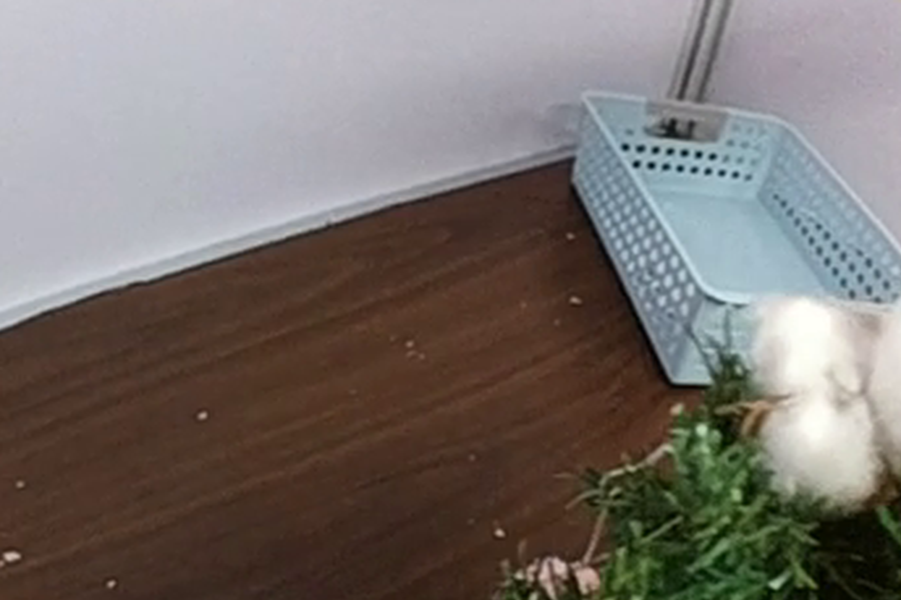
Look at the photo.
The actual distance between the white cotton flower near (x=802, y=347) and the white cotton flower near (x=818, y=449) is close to 3.0 cm.
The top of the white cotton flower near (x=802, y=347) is 24.0 cm above the table.
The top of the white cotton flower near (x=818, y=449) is 23.1 cm above the table.
